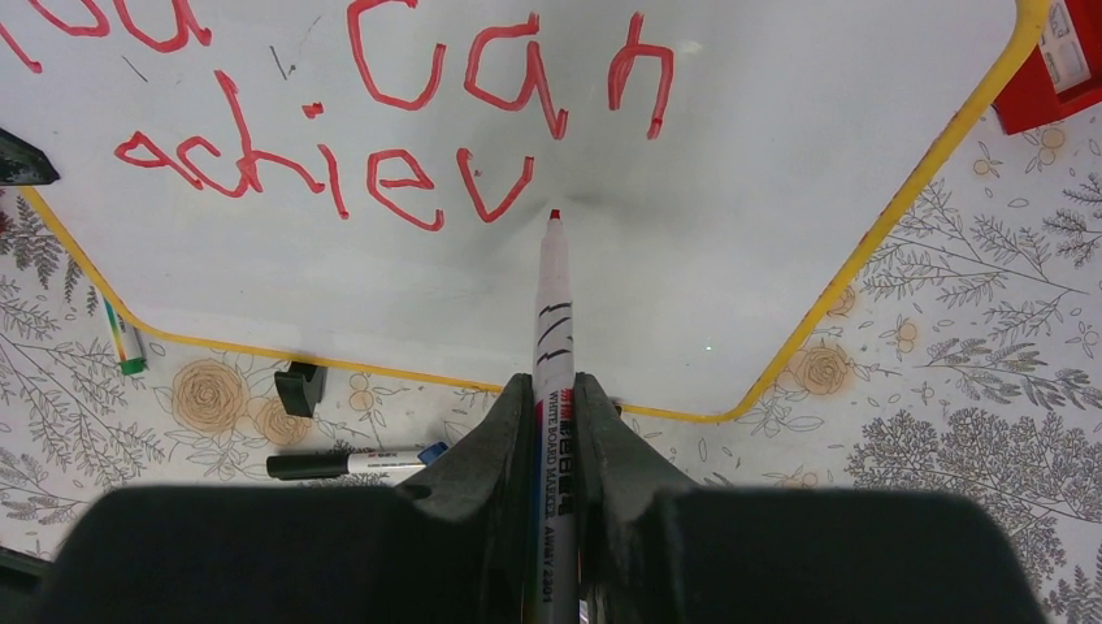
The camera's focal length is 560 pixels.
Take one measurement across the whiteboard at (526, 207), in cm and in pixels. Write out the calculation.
Physical size ≈ 29.3 cm
Edge pixels: (48, 207), (884, 207)
Apparent size = 884 - 48 = 836 px
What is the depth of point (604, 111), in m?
0.157
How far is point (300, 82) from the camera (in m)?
0.159
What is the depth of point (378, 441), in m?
0.301
